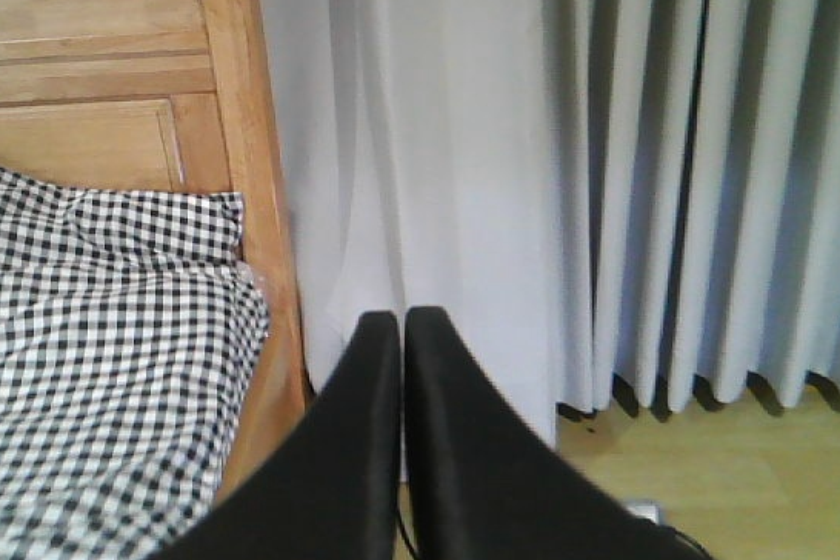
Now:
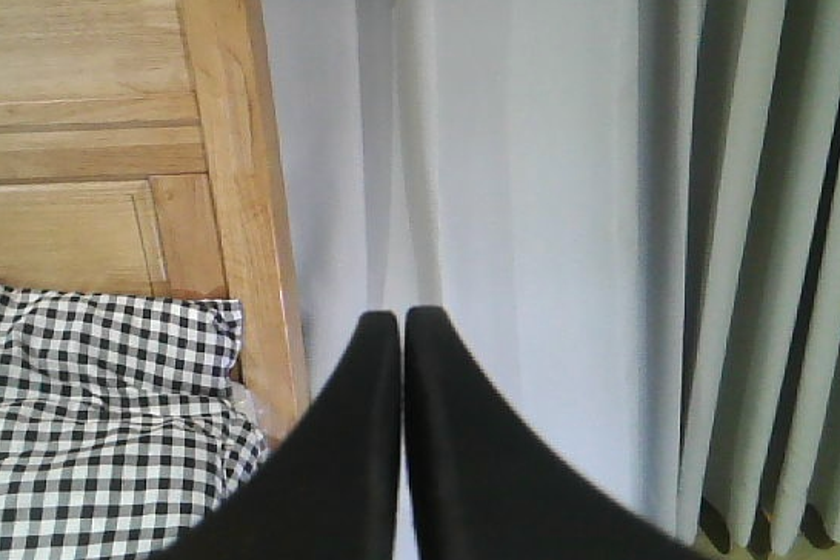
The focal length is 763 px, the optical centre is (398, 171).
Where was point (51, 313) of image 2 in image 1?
[95, 202]
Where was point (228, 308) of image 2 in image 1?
[232, 199]
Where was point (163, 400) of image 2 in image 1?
[186, 265]
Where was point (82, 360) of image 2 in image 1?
[122, 236]
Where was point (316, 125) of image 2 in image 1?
[296, 61]
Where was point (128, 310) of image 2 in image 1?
[155, 200]
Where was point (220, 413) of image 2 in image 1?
[230, 274]
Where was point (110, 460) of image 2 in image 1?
[154, 291]
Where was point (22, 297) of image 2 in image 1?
[70, 193]
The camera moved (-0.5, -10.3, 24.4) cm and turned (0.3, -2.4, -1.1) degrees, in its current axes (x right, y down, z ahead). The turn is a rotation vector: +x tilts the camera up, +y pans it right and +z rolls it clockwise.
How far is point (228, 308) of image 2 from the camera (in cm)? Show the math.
In image 1: (232, 199)
Lens distortion: small
Corrected for the turn = (232, 199) rotated by (-0.3, 2.4, 1.1) degrees = (265, 200)
Disparity in y = 200 - 308 = -108 px
Pixels from centre = 200 - 171 = 29 px
Depth = (focal length * move down - pixels from centre * move ahead) / disparity = (763 * (-10.3) - 29 * 24.4) / (-108) = (-7858.9 - 707.6) / (-108) = -8566.5 / (-108) = 79.3 cm
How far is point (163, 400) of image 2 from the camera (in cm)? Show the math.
In image 1: (186, 265)
Lens distortion: small
Corrected for the turn = (186, 265) rotated by (-0.3, 2.4, 1.1) degrees = (218, 264)
Disparity in y = 264 - 400 = -136 px
Pixels from centre = 264 - 171 = 93 px
Depth = (focal length * move down - pixels from centre * move ahead) / disparity = (763 * (-10.3) - 93 * 24.4) / (-136) = (-7858.9 - 2269.2) / (-136) = -10128.1 / (-136) = 74.5 cm
